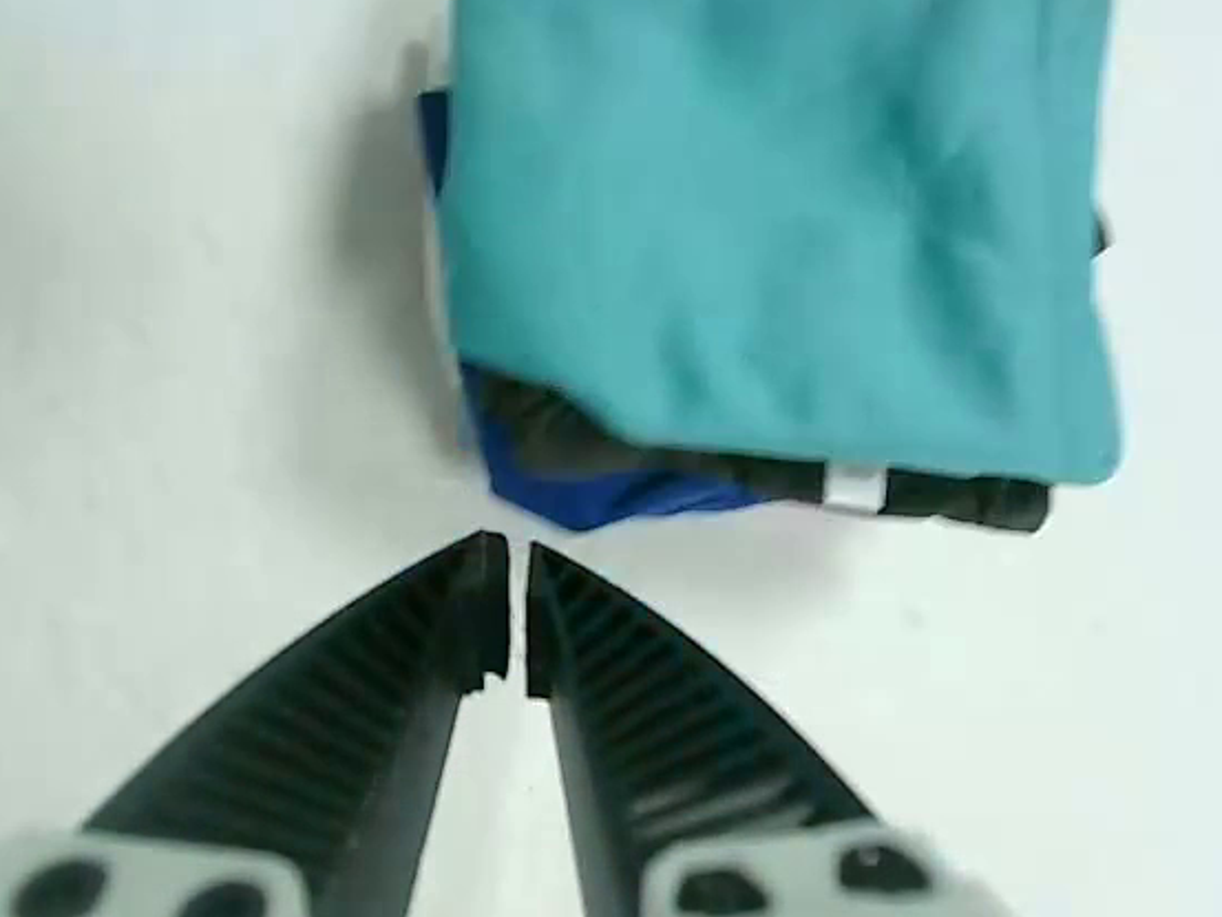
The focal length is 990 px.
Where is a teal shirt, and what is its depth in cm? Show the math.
Location: (785, 204)
Edges: (438, 220), (1101, 220)
Apparent size = 1101 - 438 = 663 px
Physical size ≈ 18.0 cm
Depth = focal length · physical size / apparent size = 990 · 18.0 / 663 = 26.9 cm
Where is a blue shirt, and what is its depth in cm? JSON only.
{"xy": [577, 487], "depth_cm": 26.0}
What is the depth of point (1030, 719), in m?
0.35
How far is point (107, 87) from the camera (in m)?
0.31
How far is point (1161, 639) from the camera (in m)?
0.36
